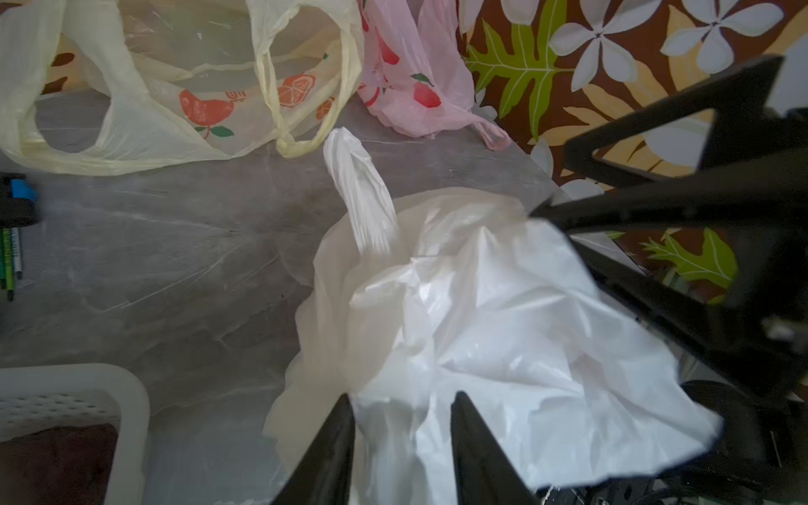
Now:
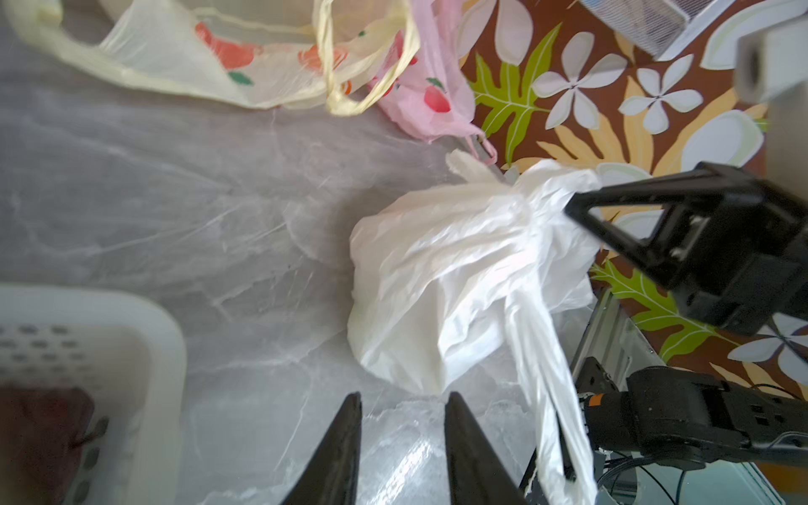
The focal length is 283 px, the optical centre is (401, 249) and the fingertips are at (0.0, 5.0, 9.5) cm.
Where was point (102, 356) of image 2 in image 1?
[104, 405]
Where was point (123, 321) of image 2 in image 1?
[98, 386]
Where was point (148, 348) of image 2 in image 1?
[118, 404]
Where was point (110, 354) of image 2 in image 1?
[109, 405]
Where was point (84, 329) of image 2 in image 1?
[78, 393]
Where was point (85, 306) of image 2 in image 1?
[75, 378]
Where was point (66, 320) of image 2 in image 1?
[63, 389]
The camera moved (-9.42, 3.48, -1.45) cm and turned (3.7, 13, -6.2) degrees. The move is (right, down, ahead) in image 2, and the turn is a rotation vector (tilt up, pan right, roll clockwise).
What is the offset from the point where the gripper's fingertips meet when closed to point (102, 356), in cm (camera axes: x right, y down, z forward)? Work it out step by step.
Match in image 1: (104, 405)
Lens distortion: small
Corrected for the turn = (104, 405) rotated by (-3.7, -13, 6.2) degrees = (-125, 443)
Disparity in x = -125 - 102 = -227 px
Pixels from centre = -125 - 401 = -526 px
Depth = (focal length * move right - pixels from centre * move ahead) / disparity = (283 * (-9.42) - (-526) * (-1.45)) / (-227) = (-2665.86 - 762.7) / (-227) = -3428.56 / (-227) = 15.1 cm
Right of the camera ~ -16.0 cm
Down from the camera ~ 5.3 cm
From the fingertips = (right, down, depth) - fingertips = (-16.0, 5.3, 15.1) - (0.0, 5.0, 9.5) = (-16.0, 0.3, 5.6) cm
Between the fingers? no
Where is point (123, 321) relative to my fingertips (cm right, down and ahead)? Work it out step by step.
Match in image 1: (98, 386)
Lens distortion: small
Corrected for the turn = (98, 386) rotated by (-3.7, -13, 6.2) degrees = (-131, 415)
Disparity in x = -131 - 123 = -254 px
Pixels from centre = -131 - 401 = -532 px
Depth = (focal length * move right - pixels from centre * move ahead) / disparity = (283 * (-9.42) - (-532) * (-1.45)) / (-254) = (-2665.86 - 771.4) / (-254) = -3437.26 / (-254) = 13.5 cm
Right of the camera ~ -13.3 cm
Down from the camera ~ 3.2 cm
From the fingertips = (right, down, depth) - fingertips = (-13.3, 3.2, 13.5) - (0.0, 5.0, 9.5) = (-13.3, -1.8, 4.0) cm
Between the fingers? no
